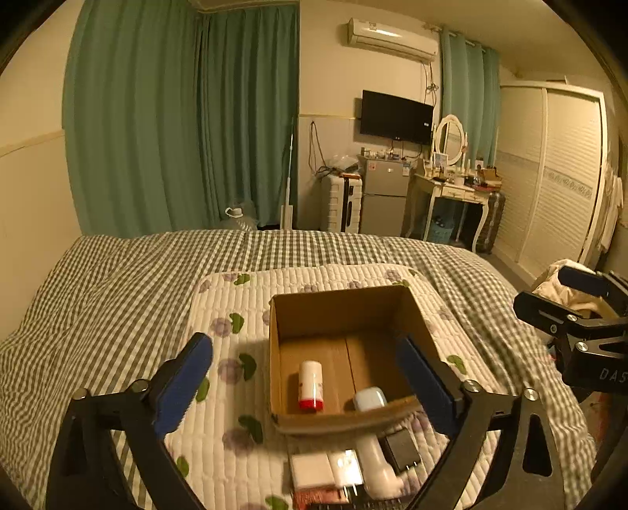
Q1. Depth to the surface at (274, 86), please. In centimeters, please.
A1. Approximately 172.7 cm.

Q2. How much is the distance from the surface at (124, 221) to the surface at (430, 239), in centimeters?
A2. I'd say 237.4 cm.

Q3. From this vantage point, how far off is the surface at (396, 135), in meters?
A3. It's 1.897 m away.

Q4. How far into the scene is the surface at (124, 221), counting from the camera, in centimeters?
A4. I'd estimate 102.4 cm.

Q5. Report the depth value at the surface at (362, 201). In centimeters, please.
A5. The surface at (362, 201) sits about 191.7 cm away.

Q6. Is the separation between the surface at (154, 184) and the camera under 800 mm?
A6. no

